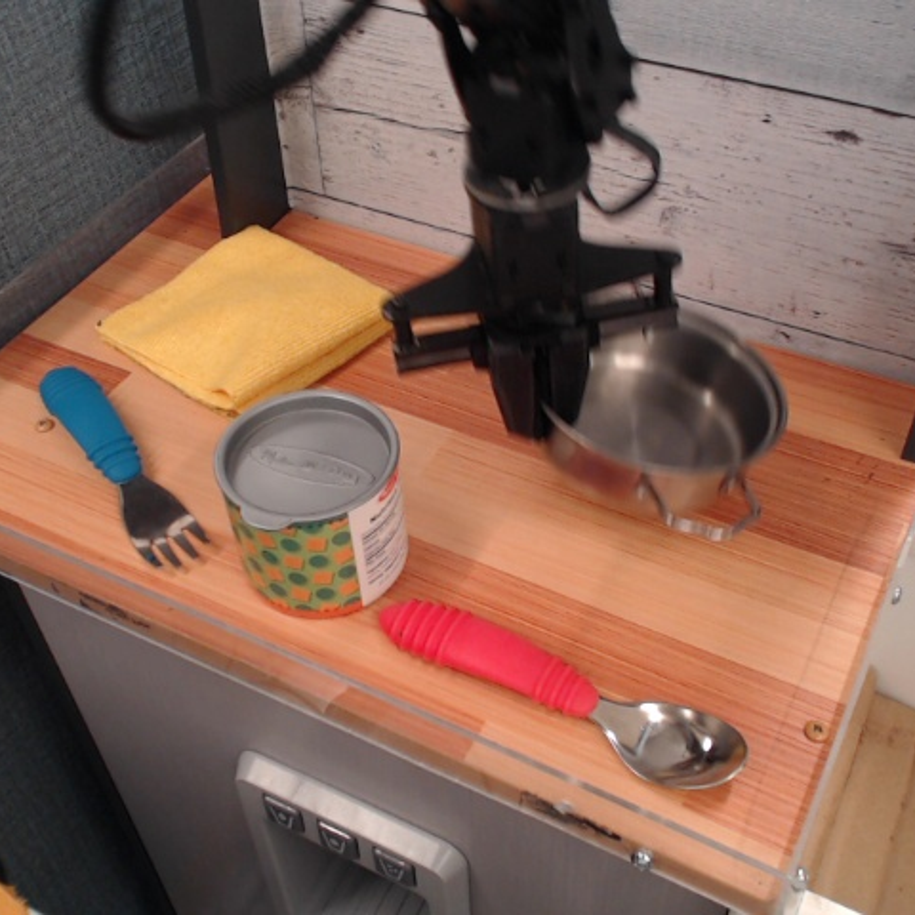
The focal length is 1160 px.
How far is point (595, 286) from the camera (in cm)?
38.9
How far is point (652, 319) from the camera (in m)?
0.410
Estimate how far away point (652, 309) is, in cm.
40.6
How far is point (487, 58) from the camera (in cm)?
34.1
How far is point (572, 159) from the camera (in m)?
0.356
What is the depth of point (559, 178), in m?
0.351
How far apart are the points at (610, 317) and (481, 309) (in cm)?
4.9
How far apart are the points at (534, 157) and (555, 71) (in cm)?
2.5
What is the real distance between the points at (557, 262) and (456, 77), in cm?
6.7
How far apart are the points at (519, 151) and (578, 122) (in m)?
0.020
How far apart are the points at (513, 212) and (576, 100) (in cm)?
4.0
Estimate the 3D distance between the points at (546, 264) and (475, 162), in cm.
4.1
